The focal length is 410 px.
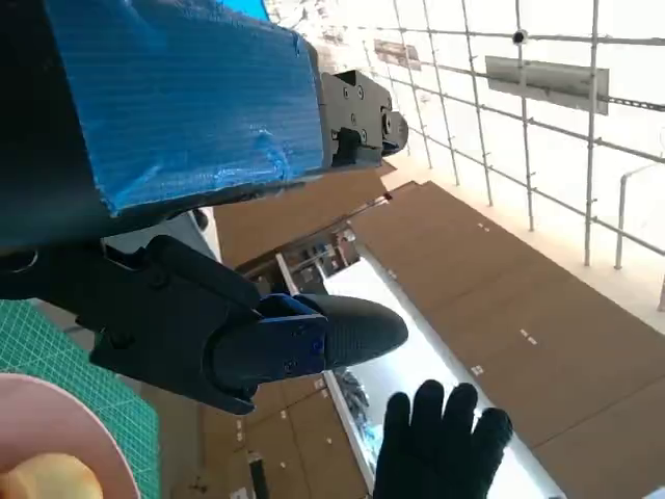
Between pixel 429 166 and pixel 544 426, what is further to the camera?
pixel 429 166

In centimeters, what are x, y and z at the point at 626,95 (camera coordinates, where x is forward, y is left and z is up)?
(224.7, -164.3, 87.4)

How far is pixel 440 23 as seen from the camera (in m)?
3.526

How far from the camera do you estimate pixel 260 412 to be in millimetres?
2401

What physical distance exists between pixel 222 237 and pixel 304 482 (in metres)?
2.681

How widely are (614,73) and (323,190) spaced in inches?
105.13

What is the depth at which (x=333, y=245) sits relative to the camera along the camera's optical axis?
4091 mm

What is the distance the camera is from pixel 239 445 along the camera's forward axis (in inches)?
88.98

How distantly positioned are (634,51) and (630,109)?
1.007ft

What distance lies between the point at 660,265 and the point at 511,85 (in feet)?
5.171

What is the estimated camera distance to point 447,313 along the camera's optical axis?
250.3cm

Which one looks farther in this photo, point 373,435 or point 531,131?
point 531,131

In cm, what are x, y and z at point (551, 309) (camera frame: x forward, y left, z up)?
(226.5, -123.1, -32.0)

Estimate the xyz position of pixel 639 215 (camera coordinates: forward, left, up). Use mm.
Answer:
(2485, -1900, 224)

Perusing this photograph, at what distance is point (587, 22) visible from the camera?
2.272 metres

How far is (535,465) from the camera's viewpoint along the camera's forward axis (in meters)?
1.726

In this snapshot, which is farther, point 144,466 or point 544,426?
point 544,426

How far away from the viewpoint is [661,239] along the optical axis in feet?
7.926

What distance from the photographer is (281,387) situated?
2.512 meters

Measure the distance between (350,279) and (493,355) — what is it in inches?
63.08

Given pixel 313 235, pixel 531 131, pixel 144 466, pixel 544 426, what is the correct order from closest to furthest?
pixel 144 466, pixel 544 426, pixel 531 131, pixel 313 235

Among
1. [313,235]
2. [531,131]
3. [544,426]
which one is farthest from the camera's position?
[313,235]

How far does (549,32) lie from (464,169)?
166.6 cm
